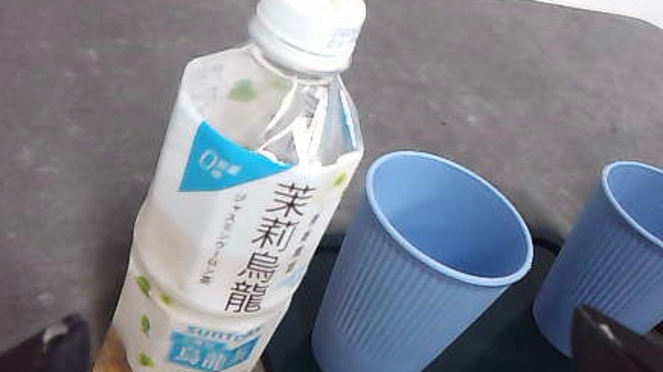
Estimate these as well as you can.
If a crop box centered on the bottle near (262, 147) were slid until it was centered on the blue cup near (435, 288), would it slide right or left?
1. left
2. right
2
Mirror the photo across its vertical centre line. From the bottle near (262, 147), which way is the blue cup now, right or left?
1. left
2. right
1
